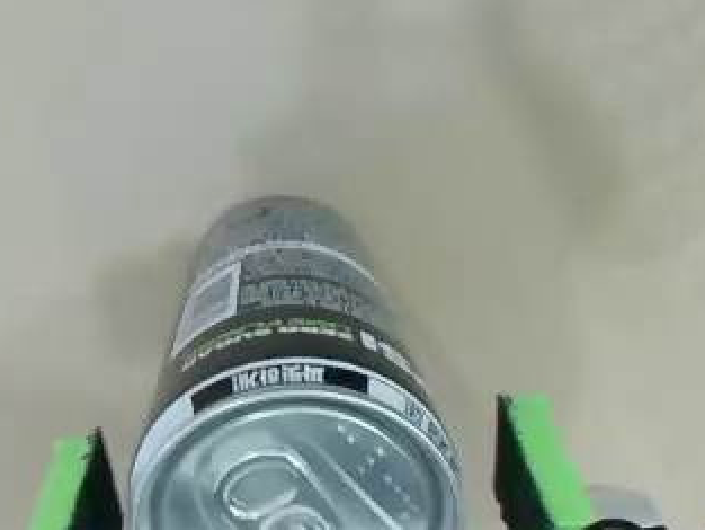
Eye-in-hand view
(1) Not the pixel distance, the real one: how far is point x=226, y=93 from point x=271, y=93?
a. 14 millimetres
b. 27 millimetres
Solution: a. 14 millimetres
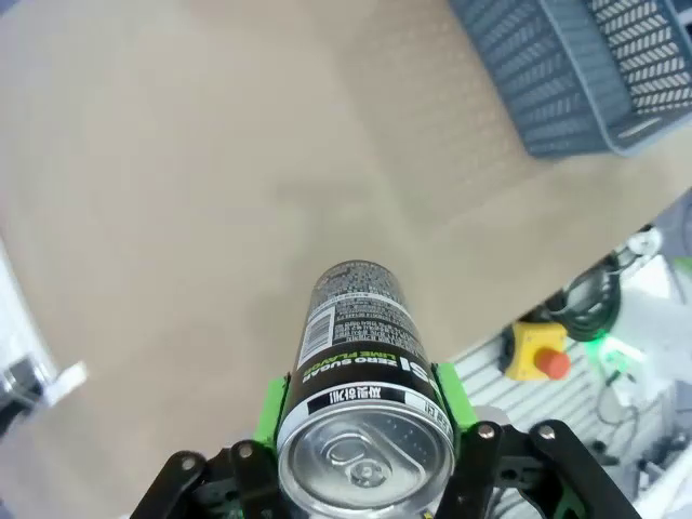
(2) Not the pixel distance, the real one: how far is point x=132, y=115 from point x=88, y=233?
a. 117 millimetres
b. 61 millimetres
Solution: a. 117 millimetres
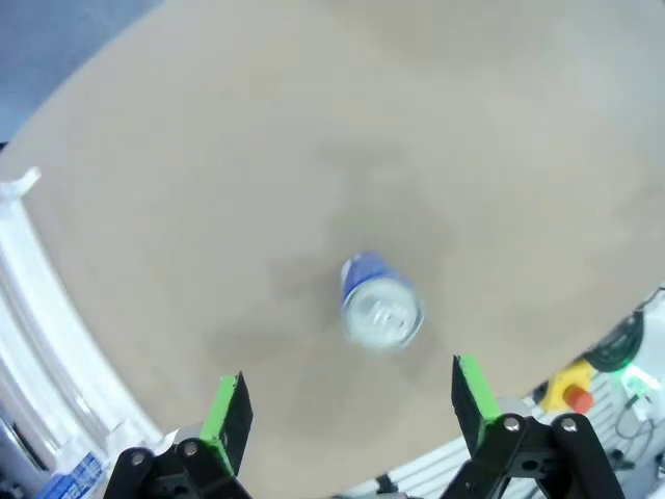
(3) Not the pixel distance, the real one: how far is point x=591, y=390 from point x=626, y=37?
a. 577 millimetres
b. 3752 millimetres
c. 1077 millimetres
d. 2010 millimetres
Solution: a. 577 millimetres
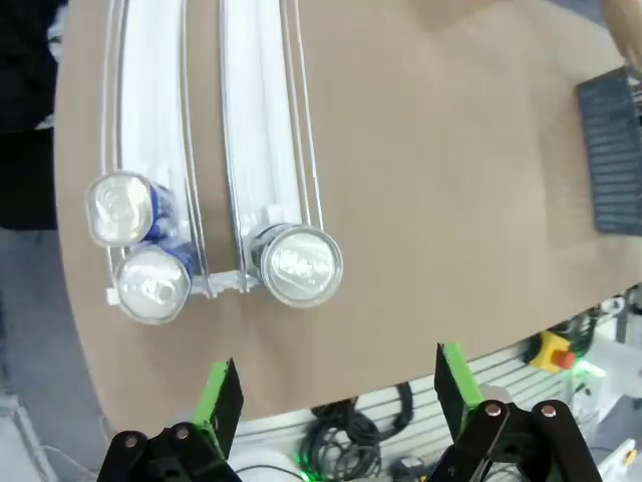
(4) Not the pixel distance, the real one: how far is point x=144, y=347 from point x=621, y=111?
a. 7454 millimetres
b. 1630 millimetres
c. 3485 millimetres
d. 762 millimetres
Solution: d. 762 millimetres
